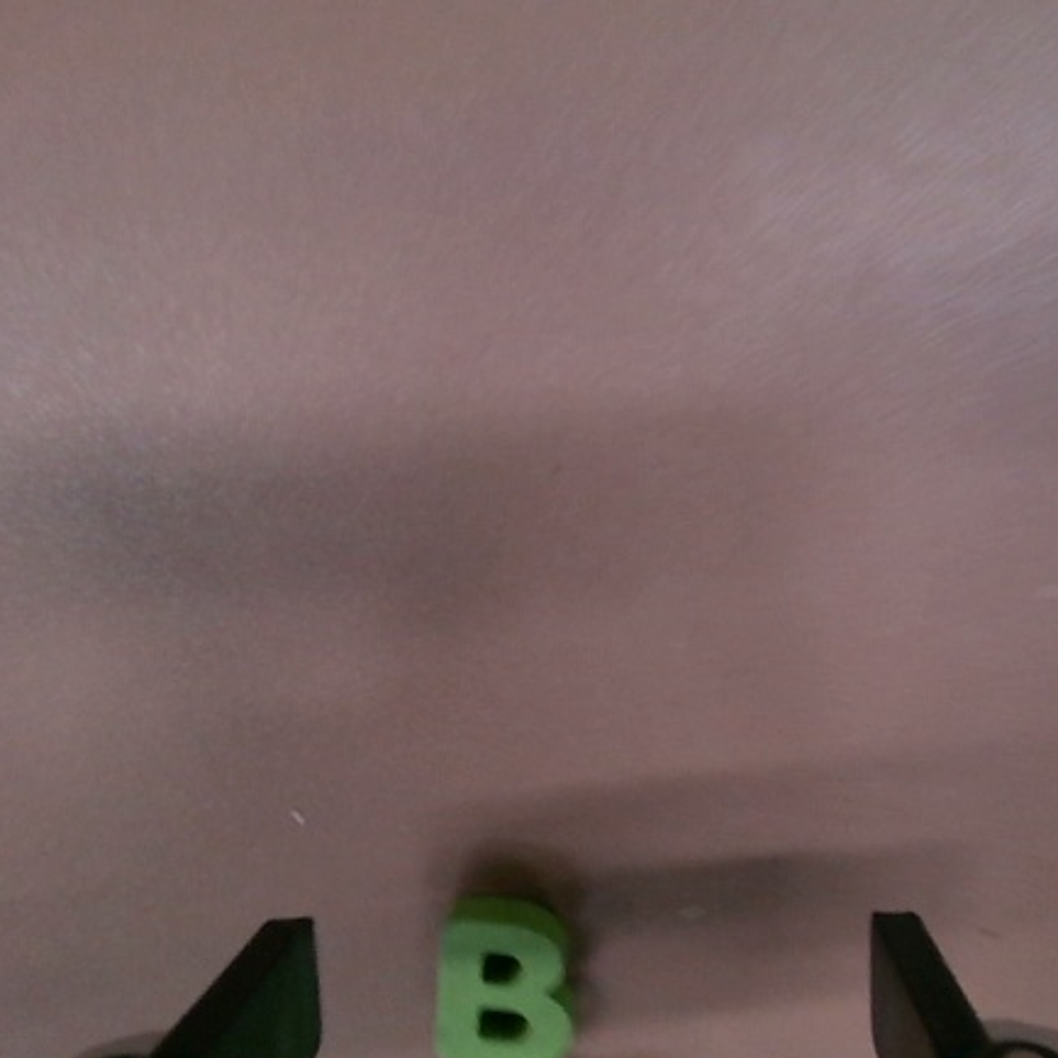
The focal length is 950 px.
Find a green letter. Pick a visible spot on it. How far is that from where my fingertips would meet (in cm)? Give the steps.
Where the fingertips would meet: at (594, 932), depth ≈ 16.4 cm
Green letter: at (500, 1017), depth ≈ 17.7 cm
Forward = object depth − fingertip depth = 17.7 − 16.4 = 1.3 cm
Right of the fingertips ≈ -1.8 cm
Down from the fingertips ≈ 2.1 cm
Total distance = √(forward² + right² + down²) = √(1.3² + (-1.8)² + 2.1²) = 3.1 cm
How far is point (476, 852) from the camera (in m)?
0.172
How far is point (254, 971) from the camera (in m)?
0.130
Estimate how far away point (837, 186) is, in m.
0.145
